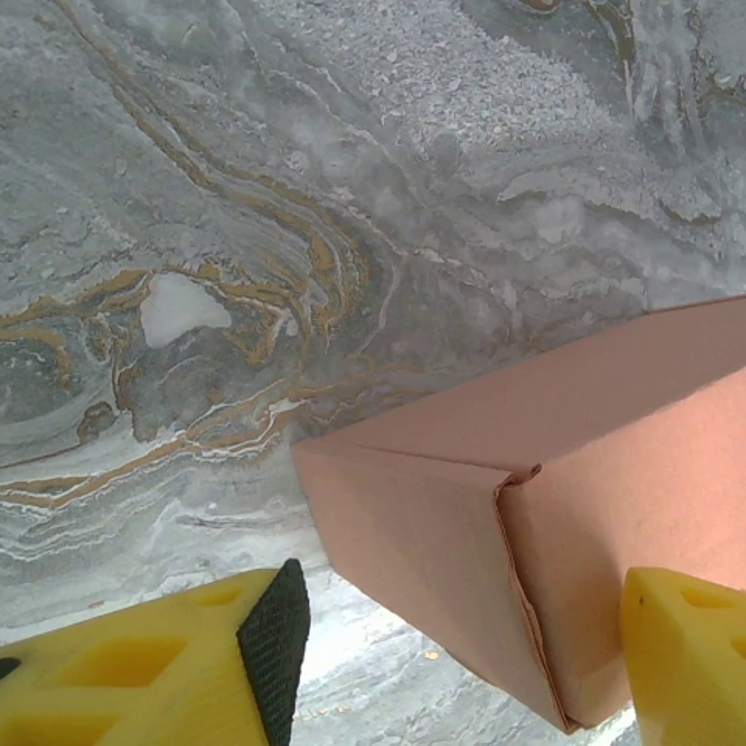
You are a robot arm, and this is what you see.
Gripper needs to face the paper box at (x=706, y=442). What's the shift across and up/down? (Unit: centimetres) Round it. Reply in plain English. To face the paper box at (x=706, y=442) head-on, the hand should translate 4 cm to the right and 2 cm up.
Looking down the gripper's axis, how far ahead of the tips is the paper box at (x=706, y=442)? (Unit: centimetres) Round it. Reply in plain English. The approach-axis offset between the TCP and the paper box at (x=706, y=442) is 2 cm.
